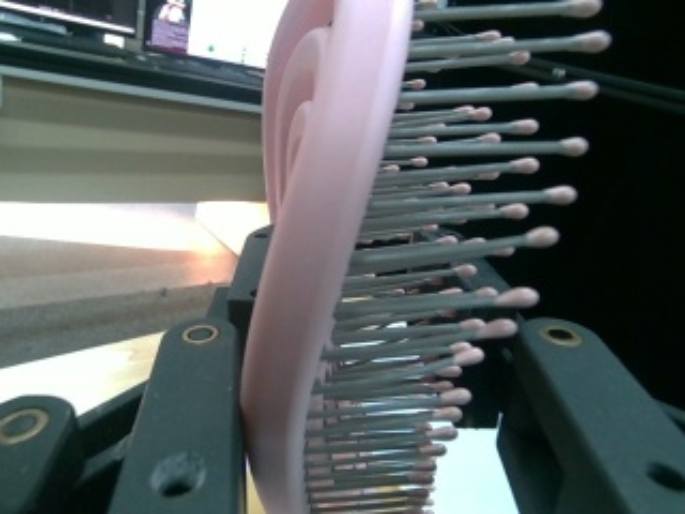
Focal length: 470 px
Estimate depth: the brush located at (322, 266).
approx. 5.8 cm

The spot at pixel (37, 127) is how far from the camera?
approx. 118.2 cm

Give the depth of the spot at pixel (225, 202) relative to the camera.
approx. 173.2 cm

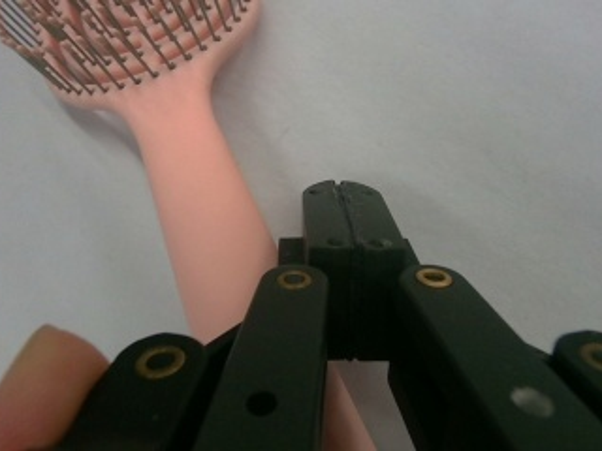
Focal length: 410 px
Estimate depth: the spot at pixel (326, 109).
approx. 12.4 cm

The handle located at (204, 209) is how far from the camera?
approx. 9.2 cm

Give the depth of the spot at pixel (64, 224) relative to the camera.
approx. 12.4 cm

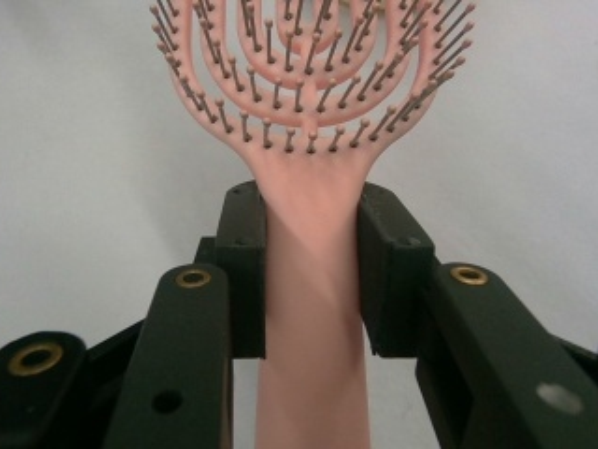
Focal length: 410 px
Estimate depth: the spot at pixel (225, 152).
approx. 19.8 cm

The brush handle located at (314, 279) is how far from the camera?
approx. 9.4 cm

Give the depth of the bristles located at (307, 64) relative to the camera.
approx. 9.4 cm

